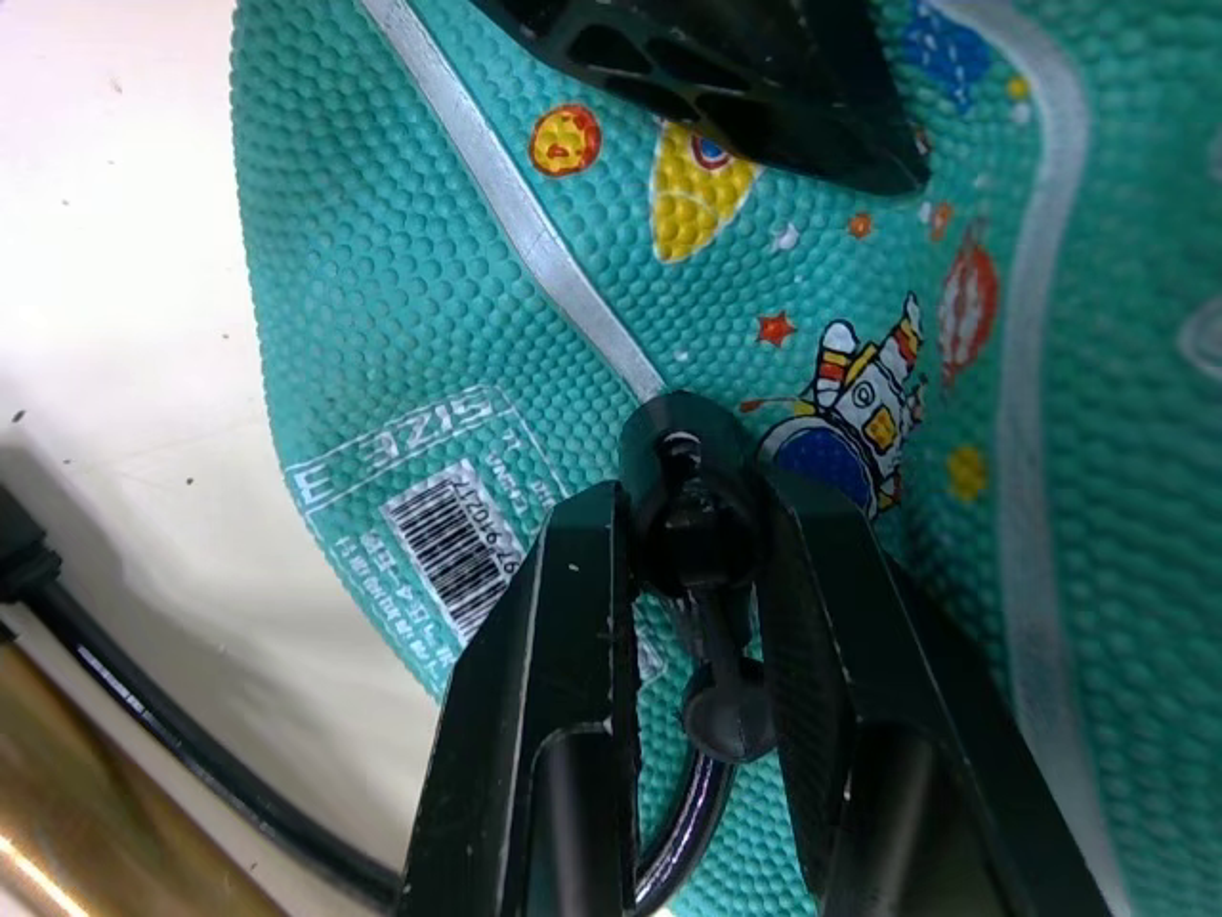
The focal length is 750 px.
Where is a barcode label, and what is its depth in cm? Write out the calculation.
Pixel: (447, 524)
Edge pixels: (420, 576), (506, 523)
Apparent size = √((506 - 420)² + (576 - 523)²) = 101 px
True size ≈ 1.5 cm
Distance from the camera = focal length × true size / apparent size = 750 × 1.5 / 101 = 11.1 cm
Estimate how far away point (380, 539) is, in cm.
11.0
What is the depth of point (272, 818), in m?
0.16
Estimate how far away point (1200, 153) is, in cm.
5.9
